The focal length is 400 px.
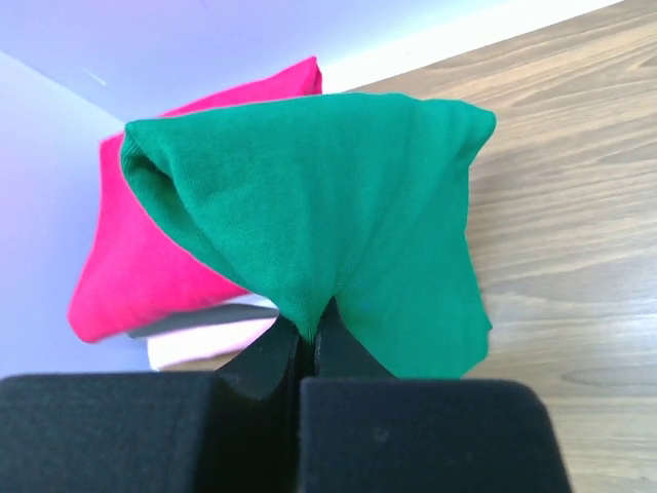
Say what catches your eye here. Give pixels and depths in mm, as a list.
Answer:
- bright green t-shirt (318,205): 115 mm

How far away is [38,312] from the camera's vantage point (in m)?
0.408

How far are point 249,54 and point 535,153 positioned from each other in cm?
31.1

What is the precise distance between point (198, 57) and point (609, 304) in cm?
45.9

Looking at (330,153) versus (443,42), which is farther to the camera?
(443,42)

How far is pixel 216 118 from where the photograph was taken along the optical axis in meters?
0.108

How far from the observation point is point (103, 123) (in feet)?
1.680

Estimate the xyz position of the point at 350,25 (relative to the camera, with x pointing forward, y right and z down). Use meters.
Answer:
(0.405, 0.020, -0.230)

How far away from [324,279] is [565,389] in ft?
0.907

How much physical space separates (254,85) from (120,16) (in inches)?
6.28

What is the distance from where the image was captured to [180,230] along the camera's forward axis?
112mm

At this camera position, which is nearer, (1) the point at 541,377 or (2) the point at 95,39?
(1) the point at 541,377

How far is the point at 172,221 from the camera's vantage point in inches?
4.36

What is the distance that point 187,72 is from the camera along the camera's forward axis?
0.462 meters

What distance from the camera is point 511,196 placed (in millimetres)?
345

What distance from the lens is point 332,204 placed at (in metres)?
0.120

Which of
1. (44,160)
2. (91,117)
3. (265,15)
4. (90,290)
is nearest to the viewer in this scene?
(90,290)

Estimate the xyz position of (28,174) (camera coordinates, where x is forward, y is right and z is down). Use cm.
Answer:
(41.9, -31.9, -8.2)
